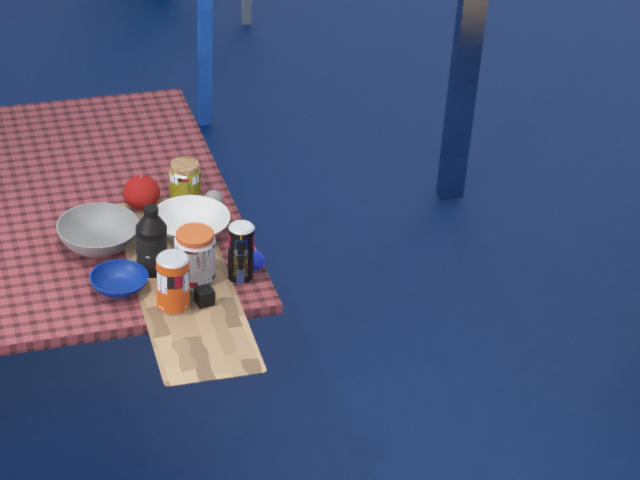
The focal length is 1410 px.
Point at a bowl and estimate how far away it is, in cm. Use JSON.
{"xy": [118, 278], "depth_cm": 293.6}
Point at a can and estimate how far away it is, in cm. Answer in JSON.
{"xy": [172, 281], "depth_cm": 279.9}
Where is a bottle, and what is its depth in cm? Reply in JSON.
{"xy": [150, 238], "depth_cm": 289.3}
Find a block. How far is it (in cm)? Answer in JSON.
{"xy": [204, 296], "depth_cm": 285.6}
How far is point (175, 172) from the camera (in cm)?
312.9
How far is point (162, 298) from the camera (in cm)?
283.0
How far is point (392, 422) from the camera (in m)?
3.553
